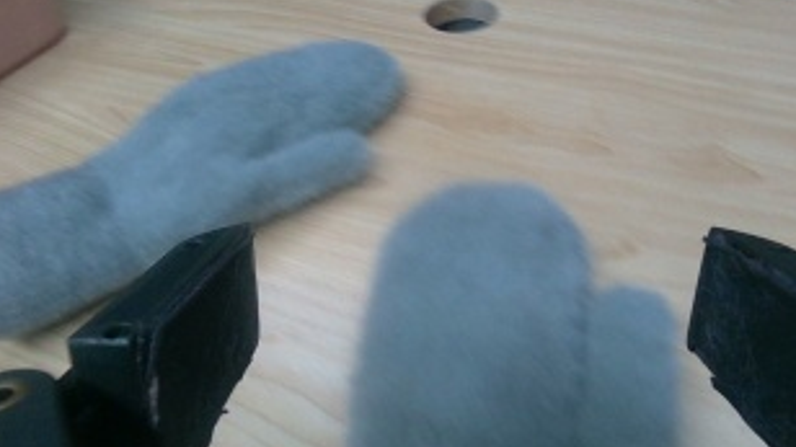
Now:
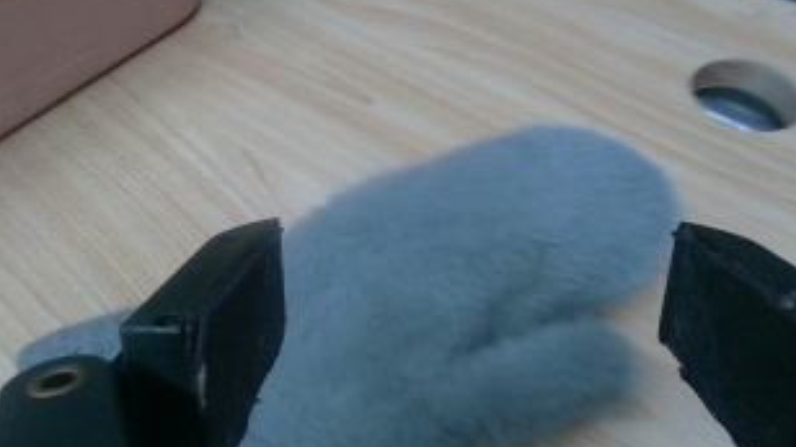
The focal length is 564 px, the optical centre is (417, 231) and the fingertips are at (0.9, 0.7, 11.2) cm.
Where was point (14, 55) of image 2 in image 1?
out of view
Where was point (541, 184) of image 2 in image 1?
[302, 67]
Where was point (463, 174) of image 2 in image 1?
[249, 68]
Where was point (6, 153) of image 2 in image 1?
out of view
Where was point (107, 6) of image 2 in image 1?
out of view
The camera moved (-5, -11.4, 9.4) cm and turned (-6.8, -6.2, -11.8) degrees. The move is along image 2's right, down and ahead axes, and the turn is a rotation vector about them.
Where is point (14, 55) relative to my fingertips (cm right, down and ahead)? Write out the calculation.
Same point in image 1: out of view, so can't triangulate
Depth by eye ≈ 24.6 cm
Right of the camera ≈ -17.8 cm
Down from the camera ≈ -7.8 cm
From the fingertips = (right, down, depth) - fingertips = (-17.8, -7.8, 24.6) - (0.9, 0.7, 11.2) = (-18.7, -8.5, 13.4) cm
Between the fingers? no
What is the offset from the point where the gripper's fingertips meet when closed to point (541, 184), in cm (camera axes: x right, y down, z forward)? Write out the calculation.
Same point in image 1: (302, 67)
Lens distortion: small
Corrected for the turn = (302, 67) rotated by (6.8, 6.2, 11.8) degrees = (404, -20)
Disparity in y = -20 - 184 = -204 px
Pixels from centre = -20 - 231 = -251 px
Depth = (focal length × move down - pixels from centre × move ahead) / disparity = (564 × (-11.4) - (-251) × 9.4) / (-204) = (-6429.6 - (-2359.4)) / (-204) = -4070.2 / (-204) = 20.0 cm
Right of the camera = (x - centre x) × depth / focal length = (541 - 417) × 20.0 / 564 = 4.4 cm
Down from the camera = (y - centre y) × depth / focal length = (184 - 231) × 20.0 / 564 = -1.7 cm
From the fingertips = (right, down, depth) - fingertips = (4.4, -1.7, 20.0) - (0.9, 0.7, 11.2) = (3.5, -2.4, 8.8) cm
Between the fingers? no
